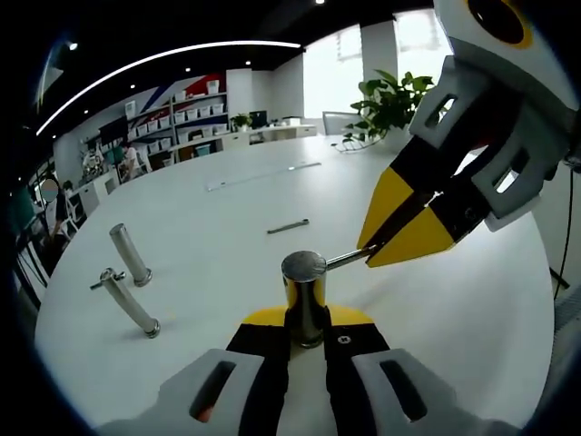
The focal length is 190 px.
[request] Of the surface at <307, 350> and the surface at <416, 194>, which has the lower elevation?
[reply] The surface at <307, 350>
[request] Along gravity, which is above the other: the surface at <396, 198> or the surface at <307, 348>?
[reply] The surface at <396, 198>
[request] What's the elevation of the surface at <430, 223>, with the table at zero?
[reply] 0.085 m
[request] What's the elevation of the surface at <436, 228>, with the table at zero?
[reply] 0.084 m
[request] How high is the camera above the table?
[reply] 0.124 m
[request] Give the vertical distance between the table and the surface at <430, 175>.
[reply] 0.102 m
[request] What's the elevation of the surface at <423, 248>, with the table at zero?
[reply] 0.074 m
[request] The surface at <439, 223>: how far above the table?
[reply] 0.086 m
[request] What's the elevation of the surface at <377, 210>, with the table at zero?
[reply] 0.079 m
